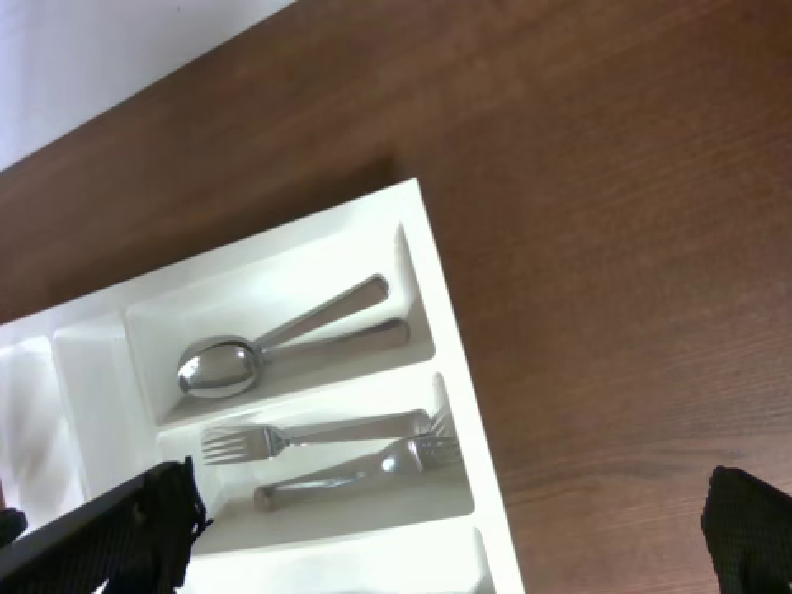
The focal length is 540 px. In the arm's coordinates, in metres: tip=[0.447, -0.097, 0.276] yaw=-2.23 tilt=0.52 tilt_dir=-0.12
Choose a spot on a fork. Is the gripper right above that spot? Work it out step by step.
Fork: pixel (238, 444)
Going straight down, the gripper lands at: (566, 351)
Offset right in the image ≈ -0.259 m
Offset up in the image ≈ -0.084 m
Image right, in the arm's axes = (cos(yaw), sin(yaw)) = (cos(-2.23), sin(-2.23)) = (-0.612, -0.790)
Image up, in the arm's axes = (-sin(yaw), cos(yaw)) = (0.790, -0.612)
Move = offset right · image right + offset up · image up = -0.259 · (-0.612, -0.790) + (-0.084) · (0.790, -0.612) = (0.092, 0.256) m
Goal = tip + move = (0.447, -0.097) + (0.092, 0.256) = (0.539, 0.159) m
Length of the move = √(0.092² + 0.256²) = 0.272 m
Lined up (within 0.02 m)? 0.272 ≥ 0.02, so no
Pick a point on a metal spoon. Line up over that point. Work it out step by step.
Metal spoon: pixel (223, 362)
Going straight down, the gripper lands at: (566, 351)
Offset right in the image ≈ -0.264 m
Offset up in the image ≈ -0.016 m
Image right, in the arm's axes = (cos(yaw), sin(yaw)) = (cos(-2.23), sin(-2.23)) = (-0.612, -0.790)
Image up, in the arm's axes = (-sin(yaw), cos(yaw)) = (0.790, -0.612)
Move = offset right · image right + offset up · image up = -0.264 · (-0.612, -0.790) + (-0.016) · (0.790, -0.612) = (0.149, 0.218) m
Goal = tip + move = (0.447, -0.097) + (0.149, 0.218) = (0.596, 0.121) m
Length of the move = √(0.149² + 0.218²) = 0.264 m
Lined up to begin with (within 0.02 m)? 0.264 ≥ 0.02, so no
